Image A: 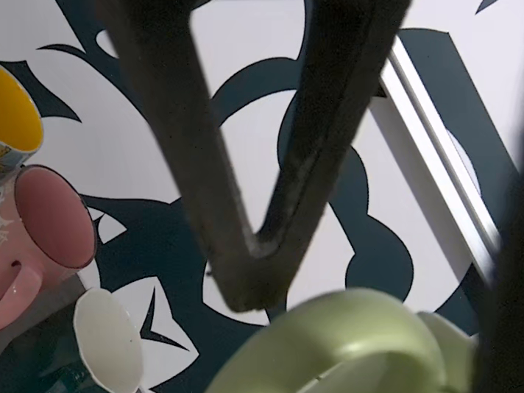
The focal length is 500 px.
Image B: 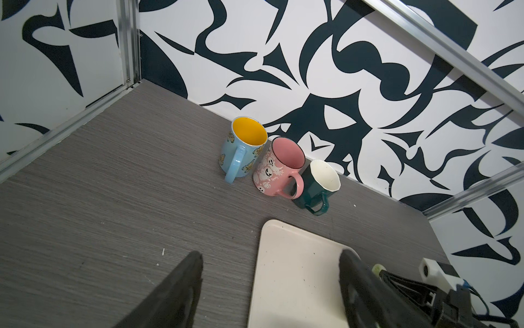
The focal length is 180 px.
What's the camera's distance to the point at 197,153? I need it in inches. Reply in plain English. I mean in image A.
The point at 197,153 has a depth from the camera of 3.5 in.
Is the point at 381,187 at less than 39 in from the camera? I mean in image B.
yep
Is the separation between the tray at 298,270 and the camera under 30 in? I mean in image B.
yep
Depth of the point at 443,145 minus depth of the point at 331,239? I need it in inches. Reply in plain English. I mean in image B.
With the point at 331,239 set to zero depth, the point at 443,145 sits at 4.9 in.
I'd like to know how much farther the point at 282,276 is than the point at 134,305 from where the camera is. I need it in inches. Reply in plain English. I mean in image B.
The point at 282,276 sits deeper in the scene than the point at 134,305, by 4.1 in.
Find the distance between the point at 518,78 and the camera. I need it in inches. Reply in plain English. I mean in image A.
The point at 518,78 lies at roughly 20.1 in from the camera.
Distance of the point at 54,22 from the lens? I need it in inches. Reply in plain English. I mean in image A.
The distance between the lens and the point at 54,22 is 22.3 in.
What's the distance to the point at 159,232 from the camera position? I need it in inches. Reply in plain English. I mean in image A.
The depth at the point at 159,232 is 23.0 in.
